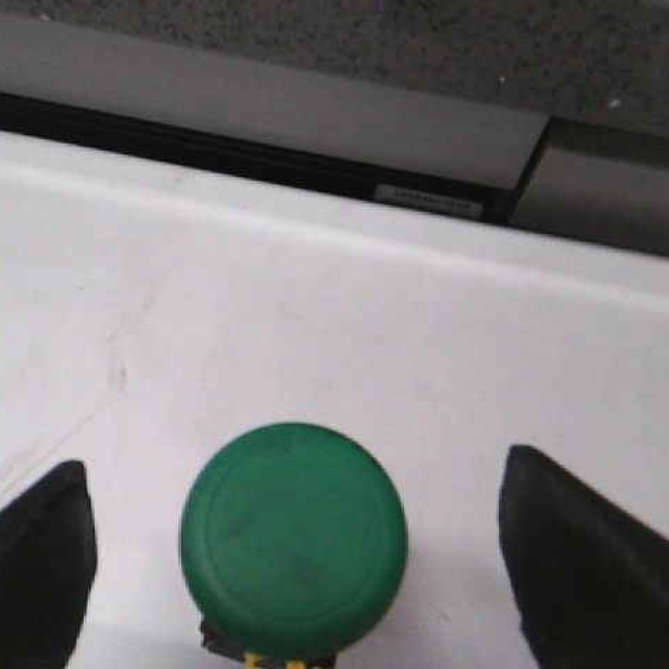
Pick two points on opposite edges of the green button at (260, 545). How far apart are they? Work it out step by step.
Actual span ≈ 3.8 cm
Edges: (179, 545), (407, 545)
Span in the image = 407 - 179 = 228 px
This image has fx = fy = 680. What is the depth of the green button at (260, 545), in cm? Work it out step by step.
Distance = focal length · actual span / span in the image = 680 · 3.8 / 228 = 11.3 cm
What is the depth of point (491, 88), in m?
0.189
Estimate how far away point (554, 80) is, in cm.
18.3
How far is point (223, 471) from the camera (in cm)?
11.9
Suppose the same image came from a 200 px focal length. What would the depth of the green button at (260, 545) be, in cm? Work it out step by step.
Distance = focal length · actual span / span in the image = 200 · 3.8 / 228 = 3.3 cm
